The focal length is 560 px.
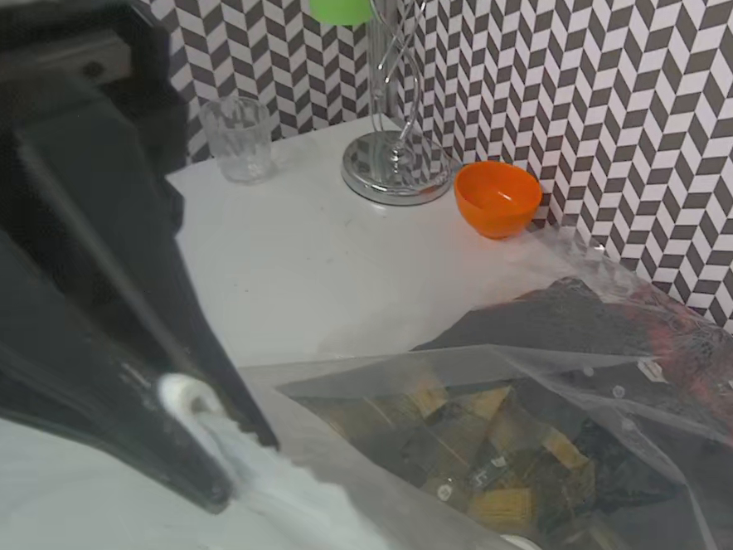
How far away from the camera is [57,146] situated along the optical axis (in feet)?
0.435

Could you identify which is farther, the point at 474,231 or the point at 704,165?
the point at 474,231

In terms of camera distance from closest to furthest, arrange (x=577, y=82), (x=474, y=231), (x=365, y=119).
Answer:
(x=577, y=82), (x=474, y=231), (x=365, y=119)

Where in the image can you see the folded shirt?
(555, 462)

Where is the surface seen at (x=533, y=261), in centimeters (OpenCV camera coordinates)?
(21.4, -1.6, 67.6)

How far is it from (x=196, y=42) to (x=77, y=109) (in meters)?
0.643

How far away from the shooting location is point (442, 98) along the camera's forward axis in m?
0.777

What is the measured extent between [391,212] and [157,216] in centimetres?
62.1

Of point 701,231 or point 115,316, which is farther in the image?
point 701,231

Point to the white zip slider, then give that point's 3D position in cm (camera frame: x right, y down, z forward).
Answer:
(181, 393), at (-3.6, 2.3, 12.8)

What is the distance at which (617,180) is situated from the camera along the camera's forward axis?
569mm

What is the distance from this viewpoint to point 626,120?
20.98 inches

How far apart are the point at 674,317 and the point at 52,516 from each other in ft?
1.829

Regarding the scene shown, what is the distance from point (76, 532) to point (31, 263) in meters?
0.409

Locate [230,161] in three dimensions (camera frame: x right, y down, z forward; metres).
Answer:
(-0.157, -0.133, 0.777)

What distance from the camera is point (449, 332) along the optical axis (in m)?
0.585

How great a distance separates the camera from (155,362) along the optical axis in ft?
0.438

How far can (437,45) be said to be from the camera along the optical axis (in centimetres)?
74.5

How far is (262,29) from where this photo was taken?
0.750 m
